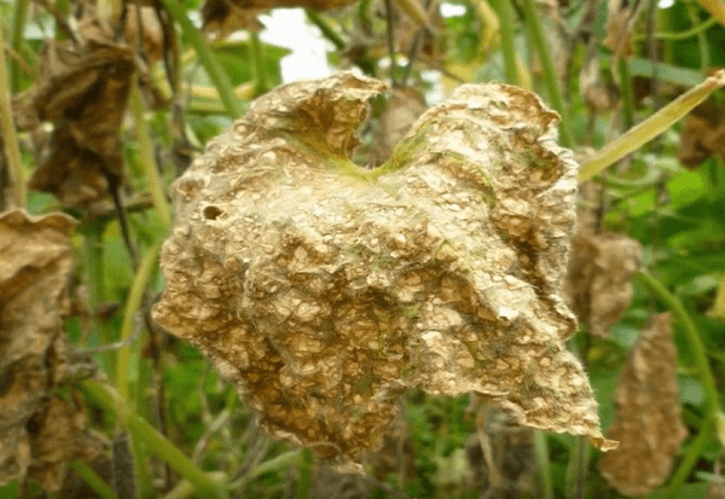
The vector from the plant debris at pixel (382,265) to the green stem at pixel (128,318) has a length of 18.2 cm.
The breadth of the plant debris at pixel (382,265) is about 9.8 cm.
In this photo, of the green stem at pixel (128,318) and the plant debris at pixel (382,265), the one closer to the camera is the plant debris.
